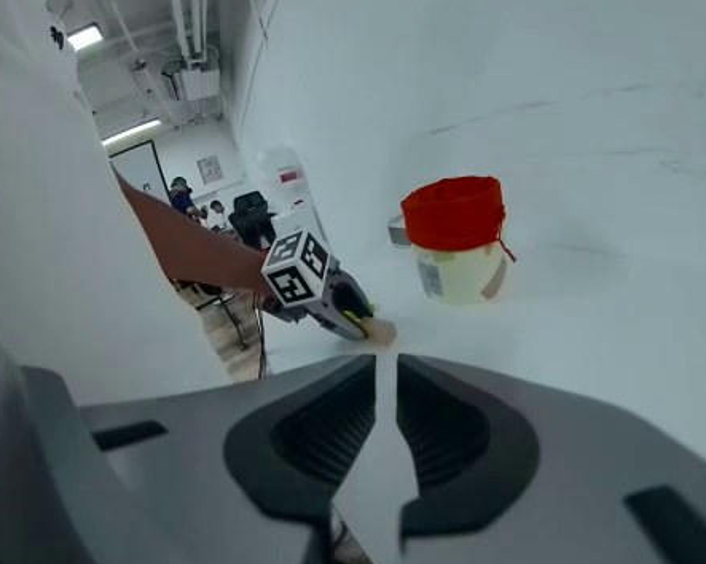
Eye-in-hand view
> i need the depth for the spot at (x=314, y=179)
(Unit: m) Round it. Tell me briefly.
Roughly 1.5m.
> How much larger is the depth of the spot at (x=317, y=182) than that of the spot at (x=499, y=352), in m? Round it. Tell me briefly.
Around 1.2m, I think.
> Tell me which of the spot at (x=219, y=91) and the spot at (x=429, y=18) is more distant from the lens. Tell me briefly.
The spot at (x=219, y=91), I'd say.
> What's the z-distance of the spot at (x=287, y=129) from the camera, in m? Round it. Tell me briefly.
Somewhere near 1.5m.
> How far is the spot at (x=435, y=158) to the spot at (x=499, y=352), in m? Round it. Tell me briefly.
Looks like 0.6m.
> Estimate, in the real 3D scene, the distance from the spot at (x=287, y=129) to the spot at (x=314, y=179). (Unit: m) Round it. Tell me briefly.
Best guess: 0.5m.
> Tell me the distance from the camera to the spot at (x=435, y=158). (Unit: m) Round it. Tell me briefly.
About 0.6m.
